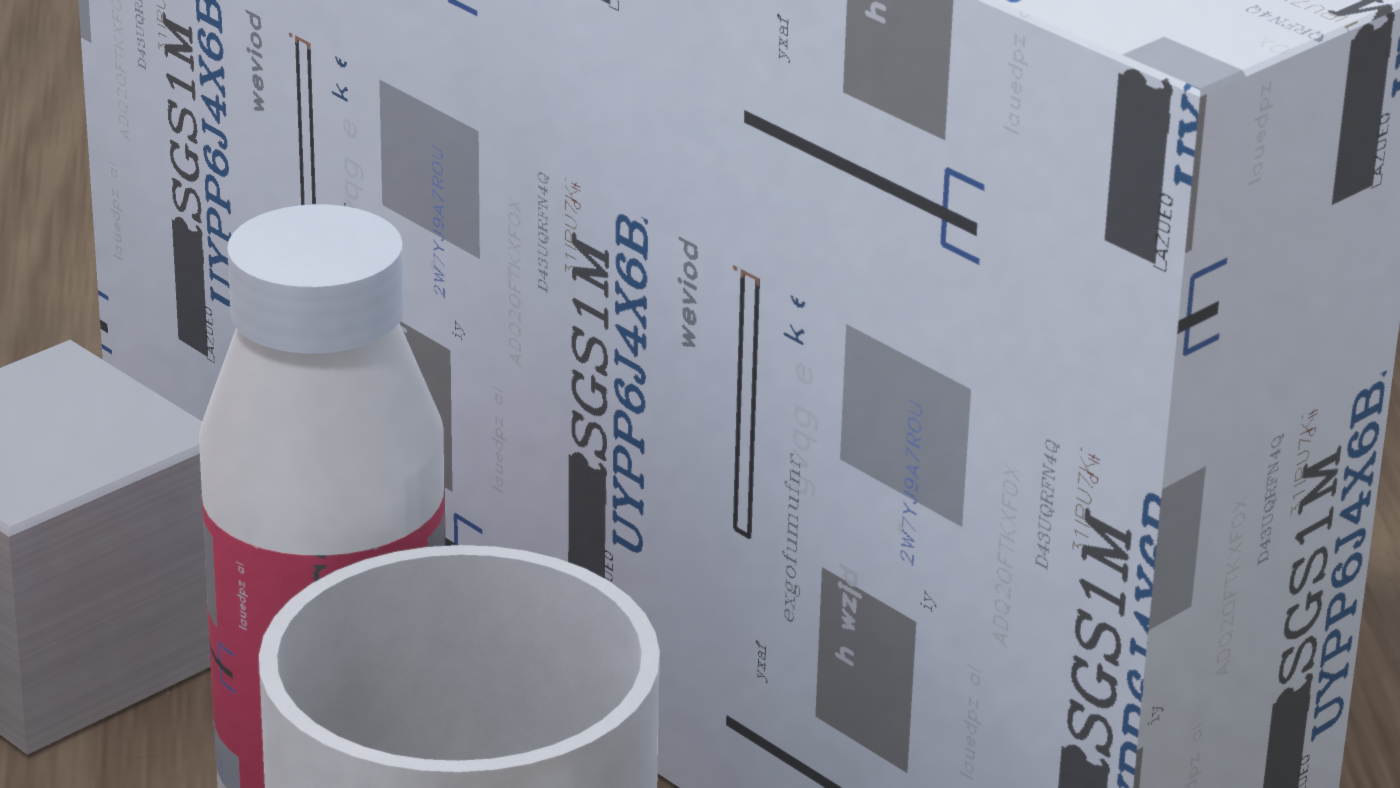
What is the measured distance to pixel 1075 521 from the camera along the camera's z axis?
62.1 centimetres

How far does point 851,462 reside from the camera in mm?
659

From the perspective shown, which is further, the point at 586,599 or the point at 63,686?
the point at 63,686

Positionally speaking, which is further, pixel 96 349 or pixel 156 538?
pixel 96 349

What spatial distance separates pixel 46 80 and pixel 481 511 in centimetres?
29.5

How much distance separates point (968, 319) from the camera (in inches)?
24.57

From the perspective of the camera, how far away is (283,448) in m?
0.66

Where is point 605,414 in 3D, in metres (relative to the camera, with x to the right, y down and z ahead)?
(-0.017, 0.004, 0.708)

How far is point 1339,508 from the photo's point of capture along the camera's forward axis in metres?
0.65

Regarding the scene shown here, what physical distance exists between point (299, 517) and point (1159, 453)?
15.5 centimetres

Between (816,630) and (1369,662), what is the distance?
14.8 centimetres

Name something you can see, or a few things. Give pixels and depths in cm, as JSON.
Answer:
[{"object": "cube", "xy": [94, 545], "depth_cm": 72.8}]

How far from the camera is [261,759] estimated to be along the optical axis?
2.269ft

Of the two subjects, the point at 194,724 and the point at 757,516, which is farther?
the point at 194,724

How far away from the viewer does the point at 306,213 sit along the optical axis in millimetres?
669

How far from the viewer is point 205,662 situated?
0.76 meters

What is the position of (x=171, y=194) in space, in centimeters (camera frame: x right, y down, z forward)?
(-11.0, -4.1, 79.5)

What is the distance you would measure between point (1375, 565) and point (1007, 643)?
0.19m
